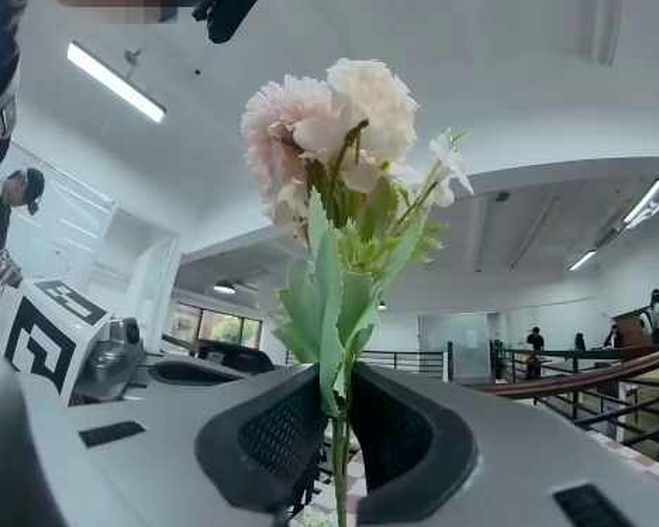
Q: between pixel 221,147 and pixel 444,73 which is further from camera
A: pixel 221,147
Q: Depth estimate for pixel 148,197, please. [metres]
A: ~2.78 m
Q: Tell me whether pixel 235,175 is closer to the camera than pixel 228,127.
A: no
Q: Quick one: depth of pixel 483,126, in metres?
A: ~1.36 m
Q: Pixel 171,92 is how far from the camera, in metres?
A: ~2.16 m
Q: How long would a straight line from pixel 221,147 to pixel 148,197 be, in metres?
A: ~1.46 m
